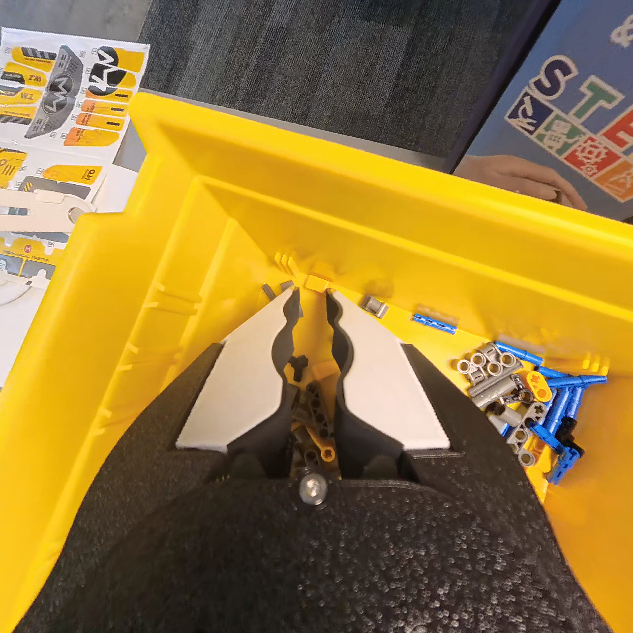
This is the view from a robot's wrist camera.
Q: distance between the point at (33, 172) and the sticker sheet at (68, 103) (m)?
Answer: around 0.060 m
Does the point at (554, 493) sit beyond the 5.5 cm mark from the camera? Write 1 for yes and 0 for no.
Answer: 1
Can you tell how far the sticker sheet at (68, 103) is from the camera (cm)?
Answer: around 19.7 cm
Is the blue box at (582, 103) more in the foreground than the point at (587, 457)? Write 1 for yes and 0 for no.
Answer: 1
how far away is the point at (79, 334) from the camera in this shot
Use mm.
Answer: around 74 mm
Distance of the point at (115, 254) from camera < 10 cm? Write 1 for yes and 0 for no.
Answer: 1
